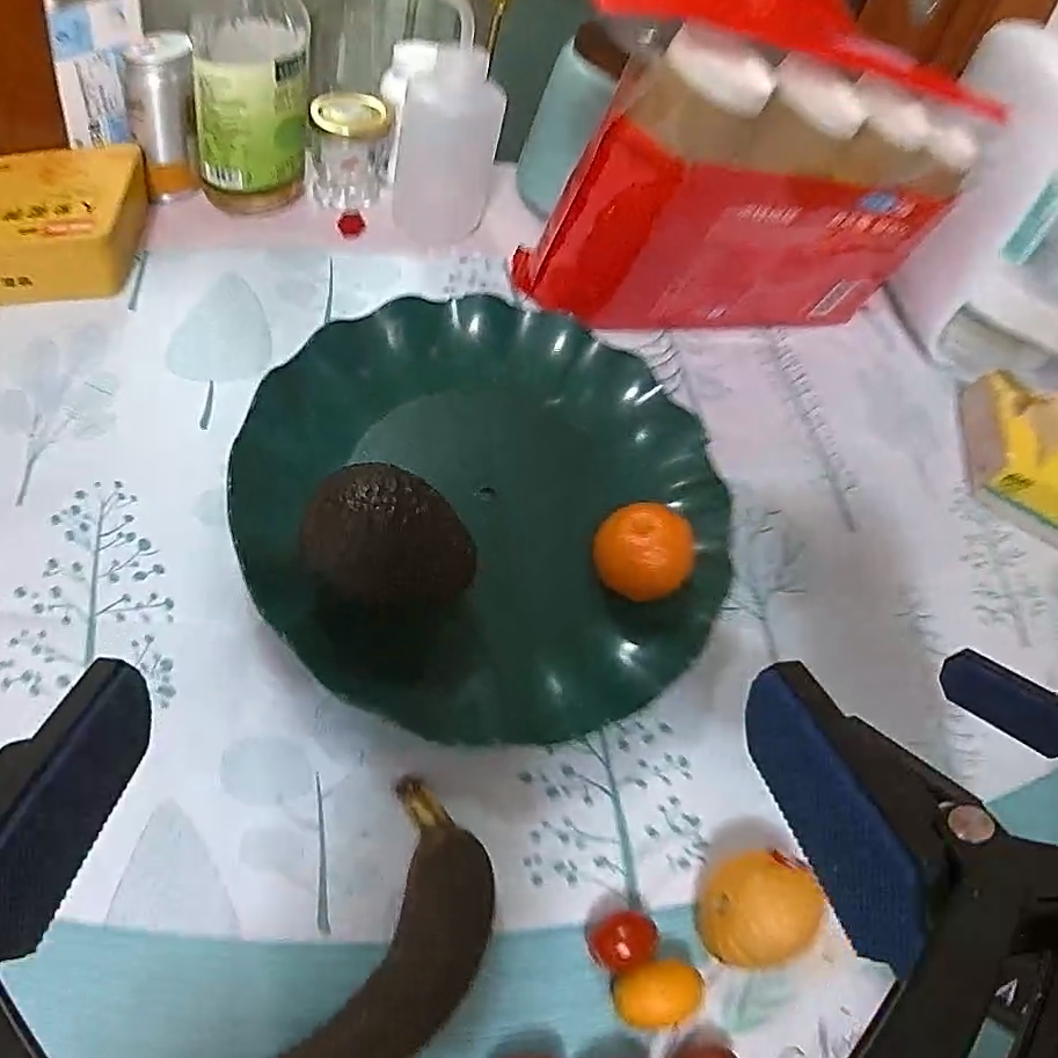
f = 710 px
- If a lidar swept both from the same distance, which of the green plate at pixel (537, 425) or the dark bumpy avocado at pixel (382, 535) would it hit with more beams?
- the green plate
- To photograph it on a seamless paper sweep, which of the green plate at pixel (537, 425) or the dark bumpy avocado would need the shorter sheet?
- the dark bumpy avocado
